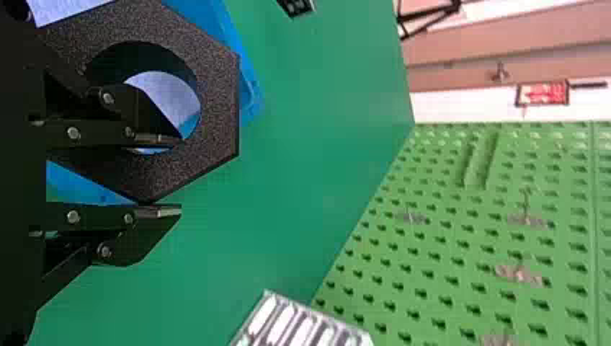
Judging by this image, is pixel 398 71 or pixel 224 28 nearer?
pixel 224 28

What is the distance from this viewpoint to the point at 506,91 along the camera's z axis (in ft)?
4.29

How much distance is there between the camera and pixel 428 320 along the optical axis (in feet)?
1.96

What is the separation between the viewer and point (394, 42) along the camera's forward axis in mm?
951

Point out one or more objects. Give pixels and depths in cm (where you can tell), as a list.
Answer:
- blue bin (250, 97): 40.3 cm
- nut (216, 108)

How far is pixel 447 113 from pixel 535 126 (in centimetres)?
40.4

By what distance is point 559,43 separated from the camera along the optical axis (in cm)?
141.5

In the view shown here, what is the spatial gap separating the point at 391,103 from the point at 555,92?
72.9cm

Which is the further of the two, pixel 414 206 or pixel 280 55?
pixel 414 206

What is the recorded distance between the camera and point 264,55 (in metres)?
0.54

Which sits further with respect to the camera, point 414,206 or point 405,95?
point 405,95

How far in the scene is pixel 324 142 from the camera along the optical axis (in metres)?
0.71

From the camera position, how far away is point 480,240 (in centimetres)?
69.5

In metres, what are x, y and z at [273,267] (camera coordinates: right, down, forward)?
(-0.067, 0.180, 0.611)

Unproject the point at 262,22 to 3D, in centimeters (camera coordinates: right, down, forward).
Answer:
(-7.5, -26.2, 52.9)

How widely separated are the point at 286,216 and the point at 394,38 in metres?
0.67

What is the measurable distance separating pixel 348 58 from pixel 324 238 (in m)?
0.44

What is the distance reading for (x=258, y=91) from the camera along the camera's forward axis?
16.11 inches
